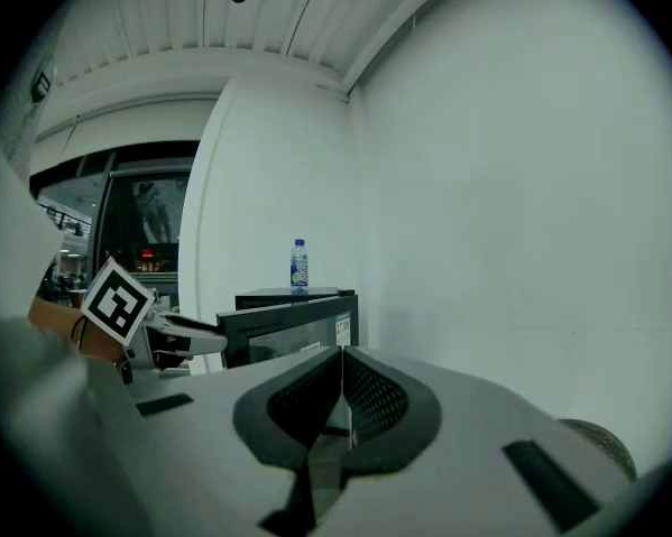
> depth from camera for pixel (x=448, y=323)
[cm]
57.0 cm
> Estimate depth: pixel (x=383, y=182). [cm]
87.3 cm
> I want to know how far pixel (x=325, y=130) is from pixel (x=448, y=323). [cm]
141.4 cm
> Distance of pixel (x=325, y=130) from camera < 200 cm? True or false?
True
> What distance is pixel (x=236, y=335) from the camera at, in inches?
9.2 in
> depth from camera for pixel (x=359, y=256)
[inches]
40.6 in
